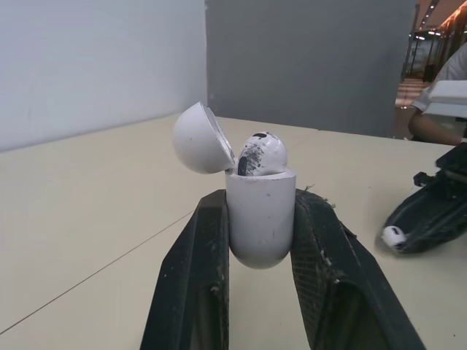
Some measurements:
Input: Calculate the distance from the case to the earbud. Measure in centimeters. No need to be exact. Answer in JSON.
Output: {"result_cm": 20}
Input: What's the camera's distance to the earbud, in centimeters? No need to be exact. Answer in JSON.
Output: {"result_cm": 23}
